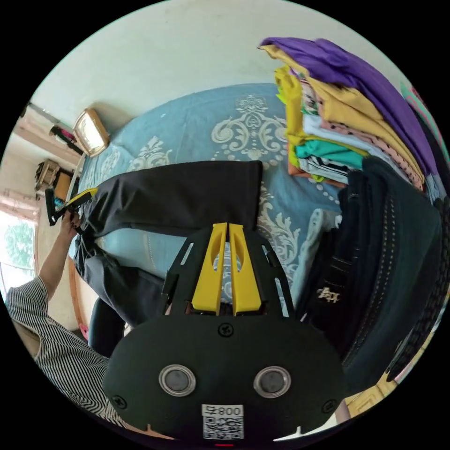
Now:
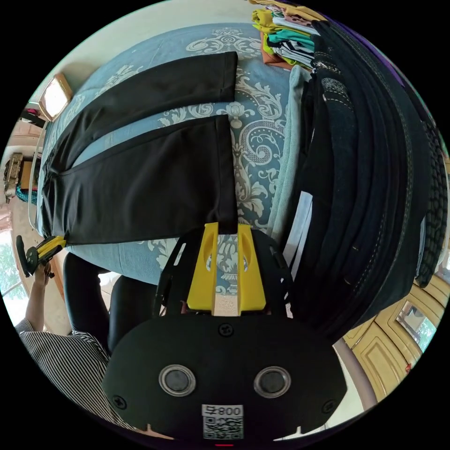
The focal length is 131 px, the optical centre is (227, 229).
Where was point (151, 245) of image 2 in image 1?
hidden
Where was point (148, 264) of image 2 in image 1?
hidden
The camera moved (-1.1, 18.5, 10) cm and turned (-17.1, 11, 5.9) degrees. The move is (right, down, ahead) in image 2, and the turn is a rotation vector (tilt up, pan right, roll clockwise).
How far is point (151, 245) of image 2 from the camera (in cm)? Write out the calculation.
Same point in image 1: hidden, so can't triangulate
Estimated depth ~ 23.5 cm
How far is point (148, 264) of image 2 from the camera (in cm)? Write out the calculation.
Same point in image 1: hidden, so can't triangulate
Estimated depth ~ 24.3 cm
